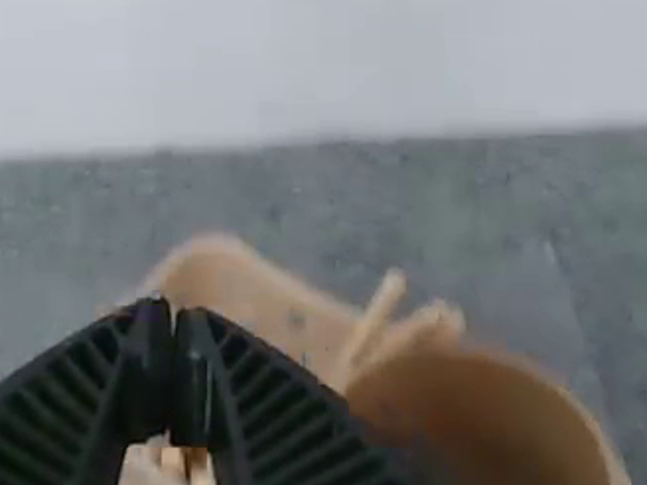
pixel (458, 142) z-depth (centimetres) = 52.3
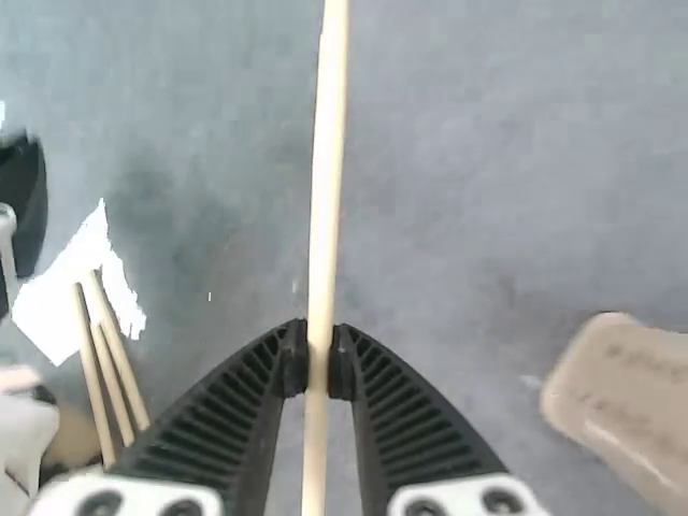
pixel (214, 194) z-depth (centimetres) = 26.4
